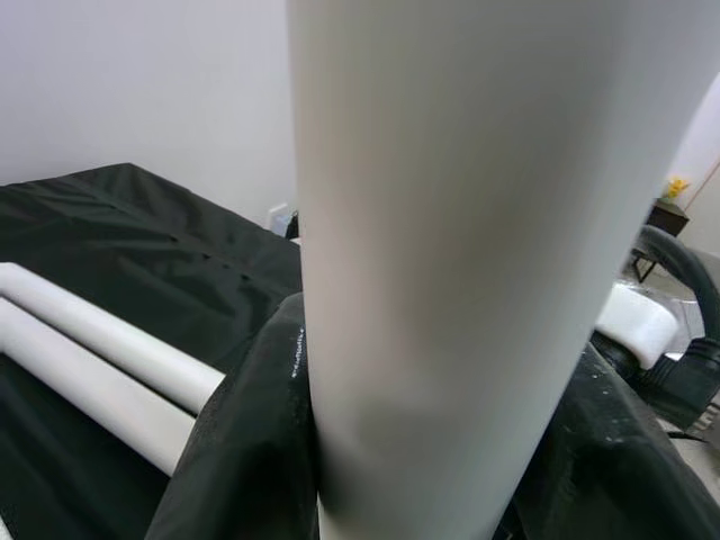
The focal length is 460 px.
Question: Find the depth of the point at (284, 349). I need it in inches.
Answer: I'd say 2.6 inches.

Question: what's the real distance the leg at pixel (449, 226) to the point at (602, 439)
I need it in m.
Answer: Roughly 0.034 meters in a straight line.

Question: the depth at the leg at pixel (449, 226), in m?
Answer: Roughly 0.051 meters.

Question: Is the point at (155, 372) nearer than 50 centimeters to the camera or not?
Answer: yes

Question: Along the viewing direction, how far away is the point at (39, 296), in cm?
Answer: It's about 35.8 centimeters away.

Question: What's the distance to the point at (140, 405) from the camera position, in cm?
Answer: I'd estimate 31.6 centimeters.

